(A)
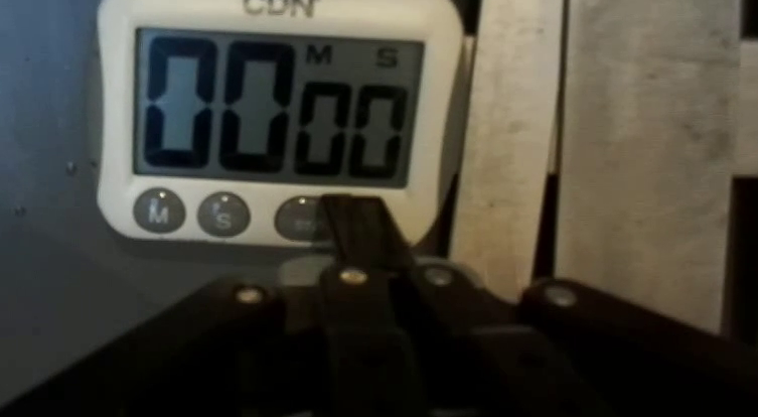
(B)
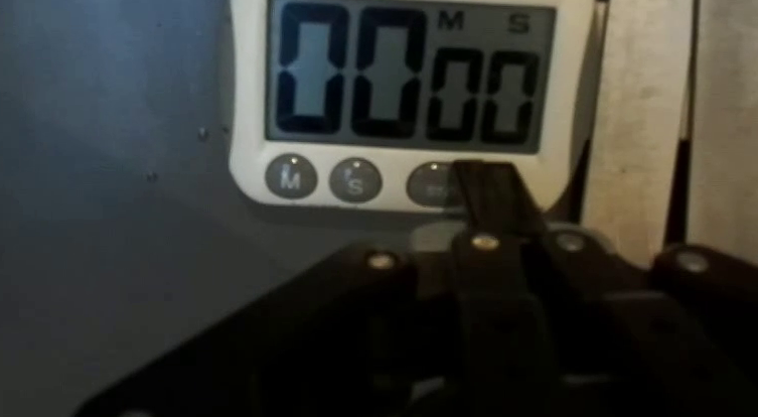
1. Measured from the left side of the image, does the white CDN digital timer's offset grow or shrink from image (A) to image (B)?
Grow
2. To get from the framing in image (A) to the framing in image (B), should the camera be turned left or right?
Left
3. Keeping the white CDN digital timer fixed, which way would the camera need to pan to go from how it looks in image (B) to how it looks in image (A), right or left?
Right
